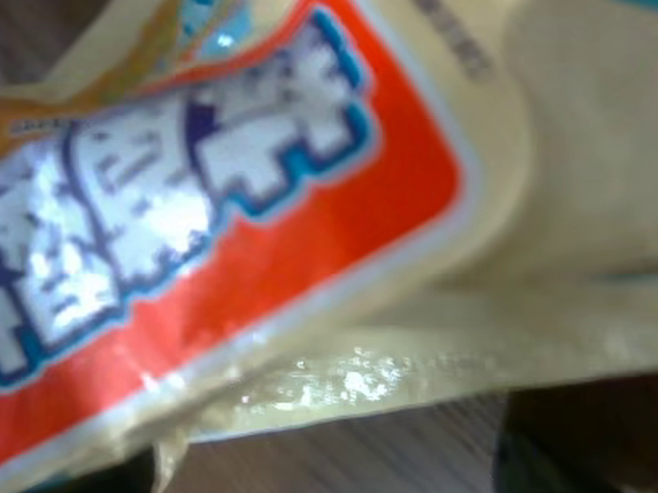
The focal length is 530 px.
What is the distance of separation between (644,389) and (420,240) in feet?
0.194

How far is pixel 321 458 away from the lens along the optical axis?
0.113m

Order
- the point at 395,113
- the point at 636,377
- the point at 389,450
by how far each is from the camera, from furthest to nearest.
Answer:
the point at 389,450 → the point at 636,377 → the point at 395,113

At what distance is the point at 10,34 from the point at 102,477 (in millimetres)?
118

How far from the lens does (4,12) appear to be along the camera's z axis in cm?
13.3

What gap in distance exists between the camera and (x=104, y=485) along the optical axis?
0.237 feet

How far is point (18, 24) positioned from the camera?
0.131 metres

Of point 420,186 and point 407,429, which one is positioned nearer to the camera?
point 420,186

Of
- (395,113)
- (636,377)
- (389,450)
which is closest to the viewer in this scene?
(395,113)

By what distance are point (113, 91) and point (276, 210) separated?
3.20 inches

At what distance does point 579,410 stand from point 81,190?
85 mm

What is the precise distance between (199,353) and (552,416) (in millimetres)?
67

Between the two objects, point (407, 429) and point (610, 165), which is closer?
point (610, 165)

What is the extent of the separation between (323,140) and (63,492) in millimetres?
54

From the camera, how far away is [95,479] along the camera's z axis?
7.0cm

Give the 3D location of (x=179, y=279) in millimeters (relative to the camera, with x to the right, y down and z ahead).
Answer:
(-15, 3, 54)

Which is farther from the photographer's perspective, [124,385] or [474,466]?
[474,466]

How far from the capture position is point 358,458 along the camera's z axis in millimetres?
110

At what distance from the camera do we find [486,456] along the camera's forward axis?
9.8 centimetres

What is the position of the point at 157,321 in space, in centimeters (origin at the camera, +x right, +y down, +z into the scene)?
(-1.8, 0.8, 5.5)

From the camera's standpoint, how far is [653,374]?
3.32 inches

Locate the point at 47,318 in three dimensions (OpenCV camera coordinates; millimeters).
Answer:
(-31, 8, 57)

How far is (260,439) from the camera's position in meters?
0.119
